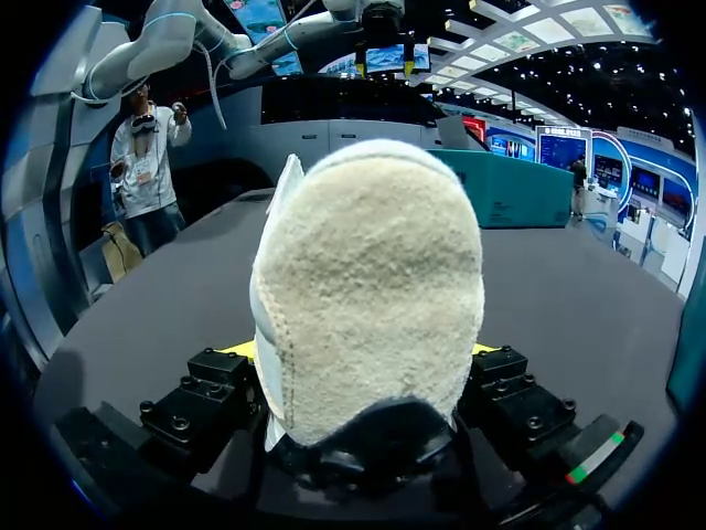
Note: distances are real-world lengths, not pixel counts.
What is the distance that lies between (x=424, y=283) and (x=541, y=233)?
1.570 feet

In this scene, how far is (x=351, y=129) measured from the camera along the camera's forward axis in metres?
2.290

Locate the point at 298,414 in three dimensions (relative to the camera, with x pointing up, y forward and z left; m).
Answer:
(-0.045, 0.053, 0.017)

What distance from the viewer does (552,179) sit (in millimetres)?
355

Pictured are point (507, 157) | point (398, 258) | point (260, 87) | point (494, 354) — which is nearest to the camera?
point (398, 258)

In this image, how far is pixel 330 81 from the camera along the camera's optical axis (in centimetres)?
212.2

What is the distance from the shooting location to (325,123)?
7.323 feet

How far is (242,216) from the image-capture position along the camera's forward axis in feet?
1.579

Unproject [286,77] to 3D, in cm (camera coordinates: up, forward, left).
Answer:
(203.8, 203.9, 83.1)

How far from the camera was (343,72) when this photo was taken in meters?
2.110

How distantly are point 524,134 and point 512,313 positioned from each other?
6.235 meters

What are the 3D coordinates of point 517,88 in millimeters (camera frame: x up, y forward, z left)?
(4054, 3608, -3906)

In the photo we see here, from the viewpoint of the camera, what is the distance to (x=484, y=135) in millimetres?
4052

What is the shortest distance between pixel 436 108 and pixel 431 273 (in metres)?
3.061

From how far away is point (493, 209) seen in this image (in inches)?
14.56

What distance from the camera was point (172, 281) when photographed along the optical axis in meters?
0.226

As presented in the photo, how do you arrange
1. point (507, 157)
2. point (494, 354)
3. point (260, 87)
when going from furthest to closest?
point (260, 87) → point (507, 157) → point (494, 354)

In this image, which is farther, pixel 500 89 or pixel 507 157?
pixel 500 89

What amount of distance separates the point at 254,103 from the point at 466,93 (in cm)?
428.1

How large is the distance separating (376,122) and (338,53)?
1354 mm

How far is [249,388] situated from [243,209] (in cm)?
57.6

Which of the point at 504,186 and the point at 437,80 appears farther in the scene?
the point at 437,80
